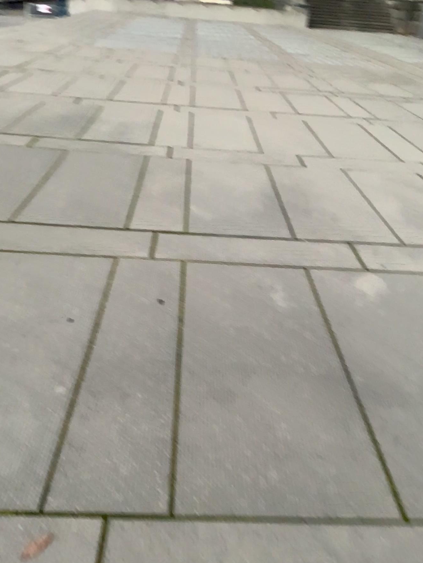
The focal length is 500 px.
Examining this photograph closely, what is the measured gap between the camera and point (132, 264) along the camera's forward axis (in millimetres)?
2938

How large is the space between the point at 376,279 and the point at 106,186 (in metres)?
2.25

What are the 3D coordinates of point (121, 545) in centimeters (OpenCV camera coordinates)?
(-26, 76, 145)

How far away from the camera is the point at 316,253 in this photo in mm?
3286

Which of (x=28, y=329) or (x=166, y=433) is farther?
(x=28, y=329)

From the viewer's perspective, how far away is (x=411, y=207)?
167 inches

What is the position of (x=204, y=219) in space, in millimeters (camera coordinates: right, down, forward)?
(-50, -446, 3629)

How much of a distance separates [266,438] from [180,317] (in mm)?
843

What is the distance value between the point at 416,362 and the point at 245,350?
80 centimetres

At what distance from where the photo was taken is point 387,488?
1705 millimetres

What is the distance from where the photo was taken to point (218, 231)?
346cm

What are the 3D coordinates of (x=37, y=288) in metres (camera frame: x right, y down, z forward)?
(-0.91, 0.04, 2.64)

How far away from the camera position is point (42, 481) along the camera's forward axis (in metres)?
1.62

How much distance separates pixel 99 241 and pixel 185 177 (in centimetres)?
153

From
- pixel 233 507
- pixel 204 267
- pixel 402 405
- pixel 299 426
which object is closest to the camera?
pixel 233 507

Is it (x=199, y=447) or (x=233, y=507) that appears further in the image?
(x=199, y=447)

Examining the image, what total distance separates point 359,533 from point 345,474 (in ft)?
0.73

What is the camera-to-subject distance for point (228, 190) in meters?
4.24

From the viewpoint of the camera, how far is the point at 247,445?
71.7 inches

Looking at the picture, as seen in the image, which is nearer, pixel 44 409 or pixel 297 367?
pixel 44 409

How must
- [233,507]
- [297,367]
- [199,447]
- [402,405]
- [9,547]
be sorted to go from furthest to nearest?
[297,367] → [402,405] → [199,447] → [233,507] → [9,547]

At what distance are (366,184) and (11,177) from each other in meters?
3.12

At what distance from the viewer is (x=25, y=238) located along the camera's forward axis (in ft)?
10.3
